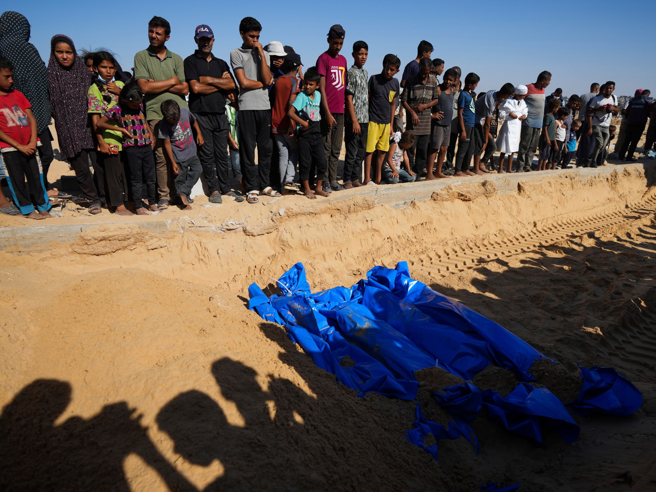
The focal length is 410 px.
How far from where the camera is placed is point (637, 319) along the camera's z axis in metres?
3.45

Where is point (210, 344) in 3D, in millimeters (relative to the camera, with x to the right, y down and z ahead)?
(-728, 618, 2602)

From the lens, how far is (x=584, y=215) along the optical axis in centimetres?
664

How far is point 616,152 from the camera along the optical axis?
9.85 metres

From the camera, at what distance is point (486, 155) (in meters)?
7.79

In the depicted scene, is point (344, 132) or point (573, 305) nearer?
point (573, 305)

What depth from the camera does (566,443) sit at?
2219mm

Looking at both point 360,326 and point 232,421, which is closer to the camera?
point 232,421

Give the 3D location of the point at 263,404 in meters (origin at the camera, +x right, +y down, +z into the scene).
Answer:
(-0.32, 0.81, 2.11)

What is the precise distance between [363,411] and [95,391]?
1.39 m

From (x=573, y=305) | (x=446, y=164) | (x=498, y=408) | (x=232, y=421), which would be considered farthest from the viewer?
(x=446, y=164)

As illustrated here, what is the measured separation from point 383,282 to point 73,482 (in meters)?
2.67

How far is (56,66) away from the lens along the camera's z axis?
169 inches

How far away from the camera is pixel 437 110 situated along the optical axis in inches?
227

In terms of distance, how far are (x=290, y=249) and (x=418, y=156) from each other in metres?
2.75

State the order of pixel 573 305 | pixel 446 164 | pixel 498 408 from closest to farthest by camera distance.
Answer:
pixel 498 408, pixel 573 305, pixel 446 164

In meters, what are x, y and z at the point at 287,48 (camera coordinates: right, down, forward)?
(-0.55, -2.77, 5.75)

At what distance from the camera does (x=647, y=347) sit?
316cm

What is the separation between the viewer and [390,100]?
17.8ft

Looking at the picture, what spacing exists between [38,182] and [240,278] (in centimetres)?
209

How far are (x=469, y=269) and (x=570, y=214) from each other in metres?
3.35

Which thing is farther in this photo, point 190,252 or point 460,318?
point 190,252

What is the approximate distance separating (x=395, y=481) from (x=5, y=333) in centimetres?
236
